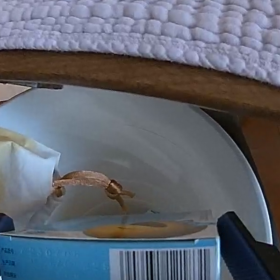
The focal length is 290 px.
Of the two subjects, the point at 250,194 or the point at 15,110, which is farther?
the point at 15,110

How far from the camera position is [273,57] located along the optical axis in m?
0.111

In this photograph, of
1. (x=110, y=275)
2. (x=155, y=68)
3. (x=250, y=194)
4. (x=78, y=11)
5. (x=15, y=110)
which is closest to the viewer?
(x=110, y=275)

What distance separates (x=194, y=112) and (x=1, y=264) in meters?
0.148

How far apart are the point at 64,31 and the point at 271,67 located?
0.335ft

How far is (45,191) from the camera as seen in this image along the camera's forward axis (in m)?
0.146

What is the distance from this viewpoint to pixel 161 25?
5.06 inches

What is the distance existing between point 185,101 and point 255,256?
0.222ft

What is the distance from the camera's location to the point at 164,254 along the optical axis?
0.279ft

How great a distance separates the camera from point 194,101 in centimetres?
11.9

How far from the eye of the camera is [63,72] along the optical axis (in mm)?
133

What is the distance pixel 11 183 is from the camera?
0.137 meters

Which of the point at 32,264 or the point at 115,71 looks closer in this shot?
the point at 32,264

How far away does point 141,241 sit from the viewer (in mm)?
88

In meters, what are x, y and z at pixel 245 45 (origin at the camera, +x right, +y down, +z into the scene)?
(0.046, -0.041, 0.115)

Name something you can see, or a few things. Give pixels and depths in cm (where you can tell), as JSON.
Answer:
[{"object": "round white plastic bin", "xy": [169, 156]}, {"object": "flat light-blue cardboard box", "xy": [107, 264], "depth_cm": 8.6}]

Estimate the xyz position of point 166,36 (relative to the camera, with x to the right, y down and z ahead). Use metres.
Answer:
(0.012, -0.046, 0.125)
